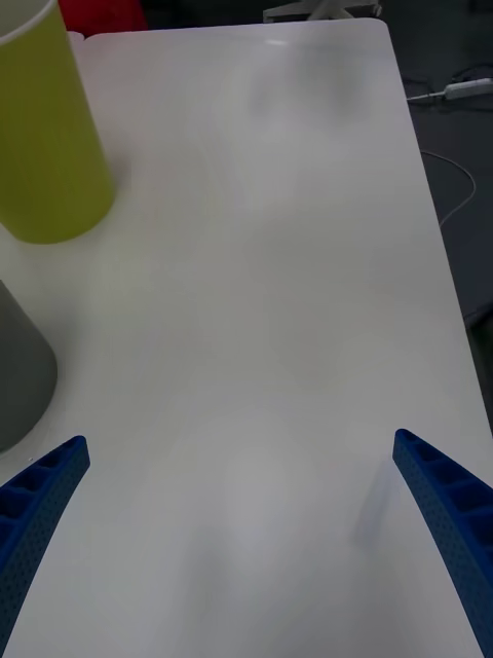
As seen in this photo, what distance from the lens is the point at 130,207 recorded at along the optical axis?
0.543 metres

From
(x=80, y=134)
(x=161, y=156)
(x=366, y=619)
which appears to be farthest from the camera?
(x=161, y=156)

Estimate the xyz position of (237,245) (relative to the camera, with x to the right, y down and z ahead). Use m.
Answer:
(-0.009, -0.105, 0.494)

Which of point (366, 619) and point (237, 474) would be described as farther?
point (237, 474)

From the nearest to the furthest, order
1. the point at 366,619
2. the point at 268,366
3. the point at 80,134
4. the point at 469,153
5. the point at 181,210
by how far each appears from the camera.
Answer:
the point at 366,619 → the point at 268,366 → the point at 80,134 → the point at 181,210 → the point at 469,153

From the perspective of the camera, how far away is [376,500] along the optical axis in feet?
1.116

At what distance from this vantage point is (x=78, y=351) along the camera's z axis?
0.436 meters

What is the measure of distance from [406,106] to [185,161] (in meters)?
0.349

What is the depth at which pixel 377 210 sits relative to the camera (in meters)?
0.506

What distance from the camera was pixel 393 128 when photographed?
1.925ft

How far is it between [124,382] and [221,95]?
517 mm

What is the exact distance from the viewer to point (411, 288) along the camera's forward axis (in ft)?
1.455

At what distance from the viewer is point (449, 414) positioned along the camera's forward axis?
1.218ft

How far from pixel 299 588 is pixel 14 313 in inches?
12.91

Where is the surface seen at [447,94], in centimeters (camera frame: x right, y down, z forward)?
(104.9, -122.9, 207.3)

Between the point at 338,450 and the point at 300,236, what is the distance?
0.847 feet

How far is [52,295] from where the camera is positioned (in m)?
0.477

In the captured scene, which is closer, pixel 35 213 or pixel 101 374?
pixel 101 374

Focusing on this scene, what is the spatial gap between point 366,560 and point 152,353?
274 mm

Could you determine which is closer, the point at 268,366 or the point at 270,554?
the point at 270,554

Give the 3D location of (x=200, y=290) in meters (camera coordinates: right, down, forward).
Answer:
(-0.051, -0.047, 0.464)

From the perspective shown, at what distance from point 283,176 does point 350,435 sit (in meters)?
0.360

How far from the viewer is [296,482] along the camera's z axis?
0.352 metres
